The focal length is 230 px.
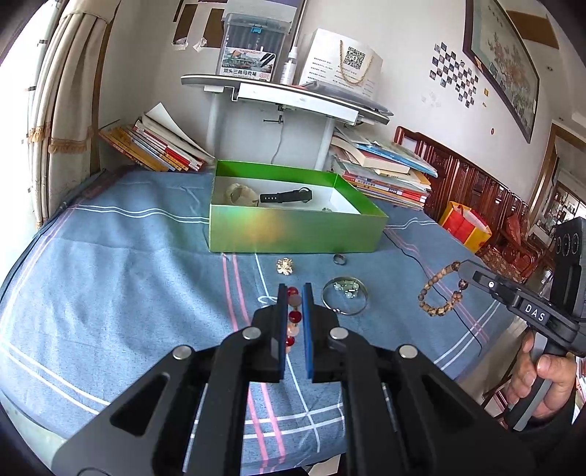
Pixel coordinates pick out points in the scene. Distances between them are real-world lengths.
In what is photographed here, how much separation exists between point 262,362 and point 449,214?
105.5 cm

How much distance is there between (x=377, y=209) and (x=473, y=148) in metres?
1.176

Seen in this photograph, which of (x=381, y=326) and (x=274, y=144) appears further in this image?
(x=274, y=144)

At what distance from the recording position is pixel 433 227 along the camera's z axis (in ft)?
1.881

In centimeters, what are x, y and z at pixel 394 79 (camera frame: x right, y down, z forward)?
(38.4, -57.9, 64.3)

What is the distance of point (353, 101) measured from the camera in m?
0.437

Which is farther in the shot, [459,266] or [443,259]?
[443,259]

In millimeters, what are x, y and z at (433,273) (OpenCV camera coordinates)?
(274, 80, 371)

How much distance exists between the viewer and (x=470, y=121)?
0.836 metres

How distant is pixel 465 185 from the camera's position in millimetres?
1051

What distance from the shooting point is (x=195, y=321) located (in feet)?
0.662

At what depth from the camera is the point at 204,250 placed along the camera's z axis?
295 mm

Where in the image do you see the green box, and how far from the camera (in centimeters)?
(293, 231), 31.0 centimeters

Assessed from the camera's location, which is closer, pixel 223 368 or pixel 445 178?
pixel 223 368

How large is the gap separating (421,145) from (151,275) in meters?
1.043

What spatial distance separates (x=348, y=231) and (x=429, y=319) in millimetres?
185

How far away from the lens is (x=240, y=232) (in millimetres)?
290

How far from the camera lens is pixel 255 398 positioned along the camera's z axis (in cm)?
15.0
